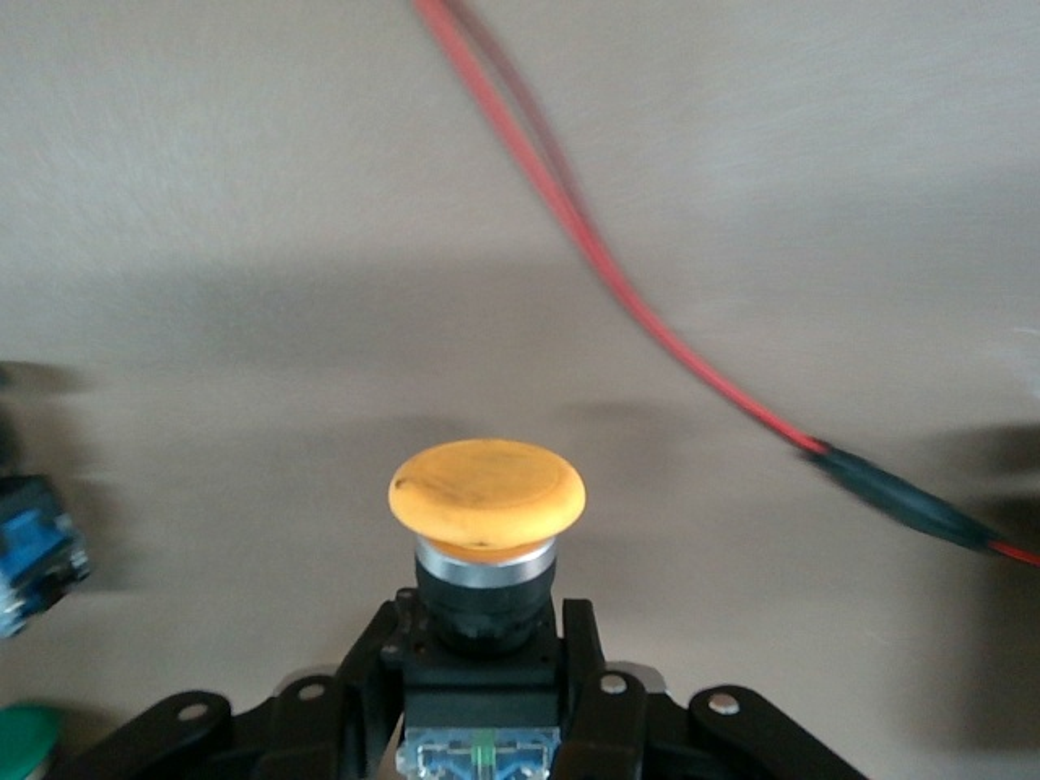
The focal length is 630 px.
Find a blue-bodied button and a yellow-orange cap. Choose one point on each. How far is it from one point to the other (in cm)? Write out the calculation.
Blue-bodied button: pixel (33, 554), depth ≈ 19.2 cm
Yellow-orange cap: pixel (485, 493), depth ≈ 12.2 cm
Difference across the image ≈ 14.6 cm
Depth difference = 19.2 − 12.2 = 7.0 cm
Straight-line distance = √(difference across the image² + depth difference²) = √(14.6² + 7.0²) = 16.2 cm
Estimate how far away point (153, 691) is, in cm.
22.5
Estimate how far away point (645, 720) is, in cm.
10.8
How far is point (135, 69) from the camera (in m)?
0.16
